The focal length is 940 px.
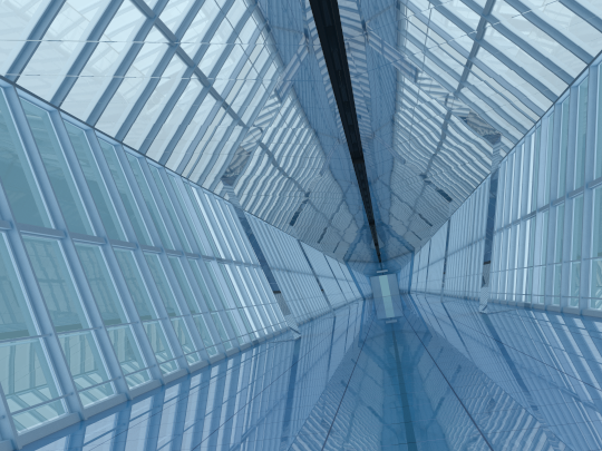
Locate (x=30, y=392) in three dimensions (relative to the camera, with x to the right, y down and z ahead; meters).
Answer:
(-7.80, 4.69, 28.44)

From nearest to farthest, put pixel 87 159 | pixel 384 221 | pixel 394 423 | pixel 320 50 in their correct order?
pixel 394 423
pixel 320 50
pixel 87 159
pixel 384 221

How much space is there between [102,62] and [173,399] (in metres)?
4.20

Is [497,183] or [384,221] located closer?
[497,183]

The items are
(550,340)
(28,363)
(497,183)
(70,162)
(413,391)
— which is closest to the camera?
(413,391)

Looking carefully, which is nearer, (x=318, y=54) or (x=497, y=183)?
(x=318, y=54)

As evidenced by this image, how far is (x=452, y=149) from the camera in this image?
81.0 ft

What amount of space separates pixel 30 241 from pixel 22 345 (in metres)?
3.12

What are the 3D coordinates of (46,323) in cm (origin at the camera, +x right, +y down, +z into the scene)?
(-292, 110, 1115)

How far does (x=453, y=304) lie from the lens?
3752 cm

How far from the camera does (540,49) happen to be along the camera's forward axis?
15161 mm

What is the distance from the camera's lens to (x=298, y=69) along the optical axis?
1171cm

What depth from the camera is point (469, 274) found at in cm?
4441

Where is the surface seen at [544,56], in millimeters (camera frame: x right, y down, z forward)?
(4044, -2812, 15911)

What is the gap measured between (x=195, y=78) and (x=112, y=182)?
5.36 metres

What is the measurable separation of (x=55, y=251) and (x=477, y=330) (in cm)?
1518

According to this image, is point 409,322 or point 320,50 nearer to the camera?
point 320,50

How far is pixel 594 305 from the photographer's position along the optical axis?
96.6 feet

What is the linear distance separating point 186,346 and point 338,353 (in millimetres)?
14183

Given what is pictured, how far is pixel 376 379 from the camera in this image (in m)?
11.2

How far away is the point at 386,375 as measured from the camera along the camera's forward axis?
37.7 feet

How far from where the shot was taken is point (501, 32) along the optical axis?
42.3 ft

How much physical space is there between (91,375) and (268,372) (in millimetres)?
13853
